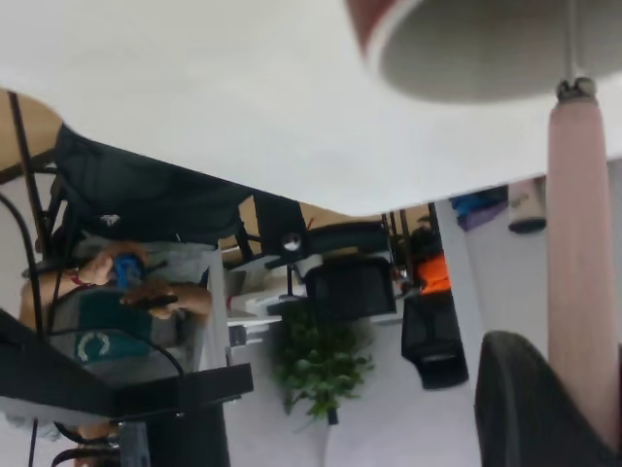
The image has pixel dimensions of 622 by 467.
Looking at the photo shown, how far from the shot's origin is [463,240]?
1.46m

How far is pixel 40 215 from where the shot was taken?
1.33 m

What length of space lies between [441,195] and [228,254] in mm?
1224

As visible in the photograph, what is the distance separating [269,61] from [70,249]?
105.6 centimetres

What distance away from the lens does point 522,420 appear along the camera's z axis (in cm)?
9.2

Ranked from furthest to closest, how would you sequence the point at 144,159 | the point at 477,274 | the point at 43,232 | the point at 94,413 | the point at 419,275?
the point at 419,275, the point at 477,274, the point at 43,232, the point at 144,159, the point at 94,413

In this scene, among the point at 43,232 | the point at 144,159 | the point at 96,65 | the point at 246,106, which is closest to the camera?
the point at 96,65

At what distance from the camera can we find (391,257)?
8.682ft

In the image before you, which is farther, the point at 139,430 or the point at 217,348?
the point at 217,348

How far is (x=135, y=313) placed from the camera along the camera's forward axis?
1.30 m

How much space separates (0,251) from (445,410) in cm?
272.9

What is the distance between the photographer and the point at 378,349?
12.964ft

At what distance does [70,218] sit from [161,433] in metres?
0.81

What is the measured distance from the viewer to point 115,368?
129.4cm

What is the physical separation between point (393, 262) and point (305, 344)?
1.35 meters

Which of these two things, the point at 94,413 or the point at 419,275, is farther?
the point at 419,275

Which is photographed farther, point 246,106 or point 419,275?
point 419,275

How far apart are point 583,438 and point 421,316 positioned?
3.01 meters

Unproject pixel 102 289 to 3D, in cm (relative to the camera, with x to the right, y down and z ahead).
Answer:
(-45.7, 10.4, 127.4)

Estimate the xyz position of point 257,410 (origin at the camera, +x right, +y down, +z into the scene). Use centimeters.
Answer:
(-37.6, 105.7, 371.6)

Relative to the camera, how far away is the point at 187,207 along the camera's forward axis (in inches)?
49.47

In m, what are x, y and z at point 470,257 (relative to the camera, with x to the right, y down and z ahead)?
(0.372, 0.041, 1.449)

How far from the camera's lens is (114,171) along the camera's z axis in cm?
111.0
